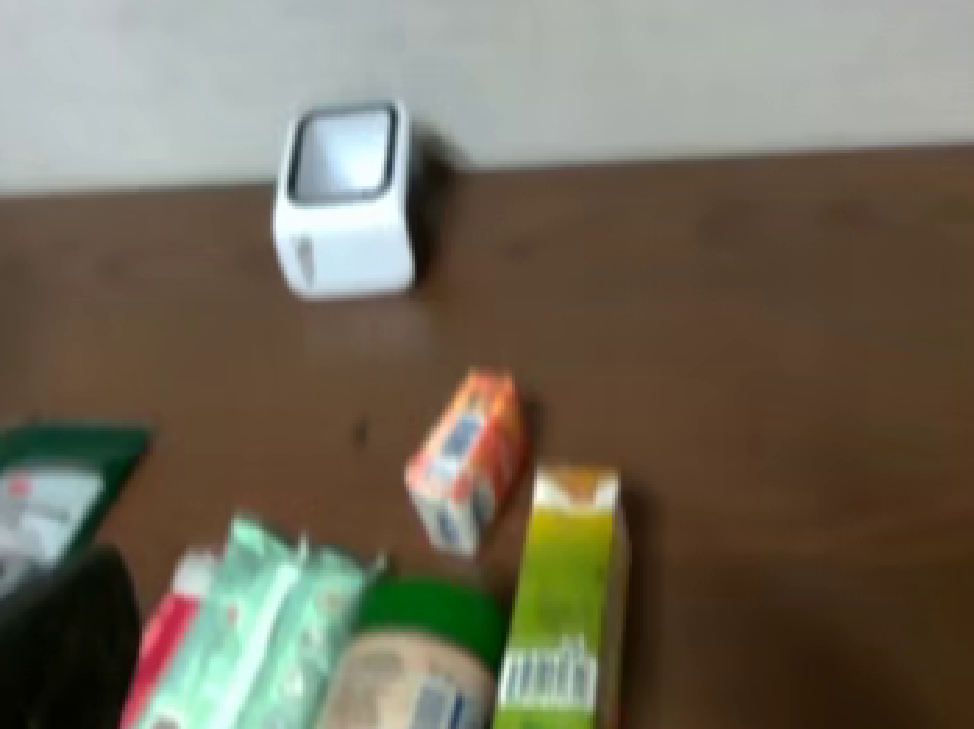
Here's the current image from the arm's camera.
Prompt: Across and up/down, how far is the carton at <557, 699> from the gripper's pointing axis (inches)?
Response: 0.3in to the left and 7.8in down

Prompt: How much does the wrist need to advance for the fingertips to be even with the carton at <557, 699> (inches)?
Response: around 6.3in

